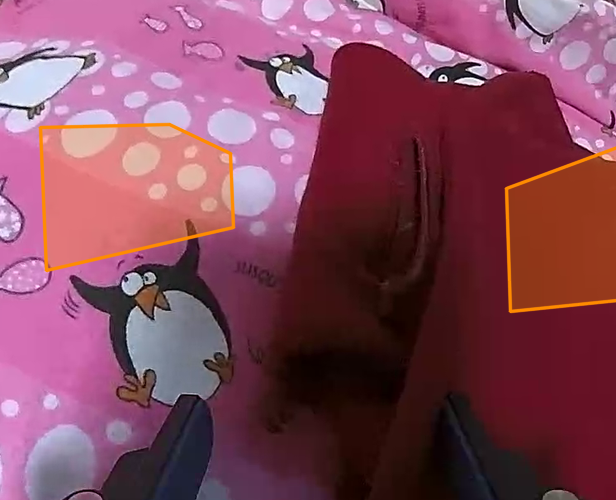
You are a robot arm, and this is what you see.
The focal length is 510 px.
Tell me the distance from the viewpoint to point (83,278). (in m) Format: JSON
{"estimate_m": 0.140}
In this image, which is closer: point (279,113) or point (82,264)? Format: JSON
{"estimate": "point (82,264)"}
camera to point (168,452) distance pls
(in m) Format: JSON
{"estimate_m": 0.089}
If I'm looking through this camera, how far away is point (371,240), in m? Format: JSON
{"estimate_m": 0.141}
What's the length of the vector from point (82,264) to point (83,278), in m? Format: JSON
{"estimate_m": 0.005}
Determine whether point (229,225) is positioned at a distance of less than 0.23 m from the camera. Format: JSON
{"estimate": true}
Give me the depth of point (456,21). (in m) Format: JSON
{"estimate_m": 0.289}
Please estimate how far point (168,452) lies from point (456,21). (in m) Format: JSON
{"estimate_m": 0.296}
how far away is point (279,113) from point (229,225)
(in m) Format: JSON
{"estimate_m": 0.068}
